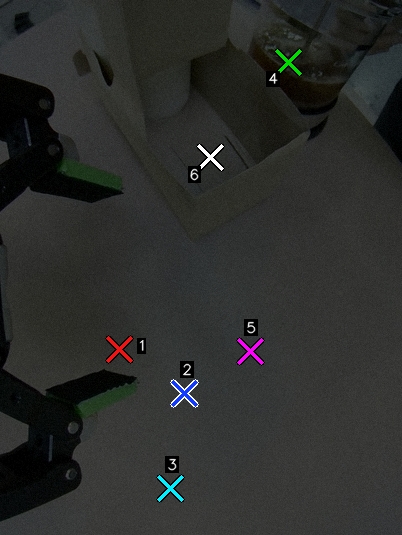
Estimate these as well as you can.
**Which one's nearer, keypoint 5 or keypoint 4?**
It's keypoint 4.

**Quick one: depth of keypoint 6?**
About 25.4 cm.

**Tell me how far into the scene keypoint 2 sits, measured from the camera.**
Approximately 22.4 cm.

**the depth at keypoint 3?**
Keypoint 3 sits about 21.0 cm away.

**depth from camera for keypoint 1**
Somewhere near 22.6 cm.

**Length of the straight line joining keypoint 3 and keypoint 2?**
About 9.2 cm apart.

